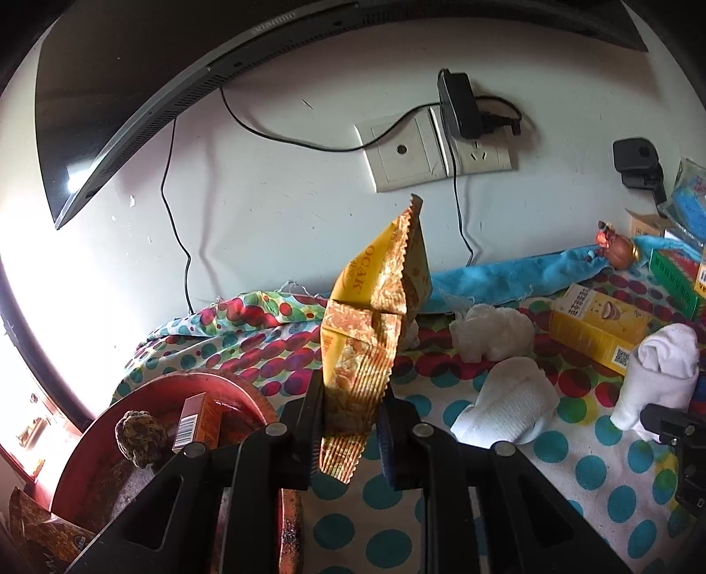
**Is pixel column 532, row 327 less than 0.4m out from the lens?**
Yes.

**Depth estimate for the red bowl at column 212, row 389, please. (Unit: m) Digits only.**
0.231

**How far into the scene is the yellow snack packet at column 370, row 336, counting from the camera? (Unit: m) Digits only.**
0.089

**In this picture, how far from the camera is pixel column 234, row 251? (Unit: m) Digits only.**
0.355

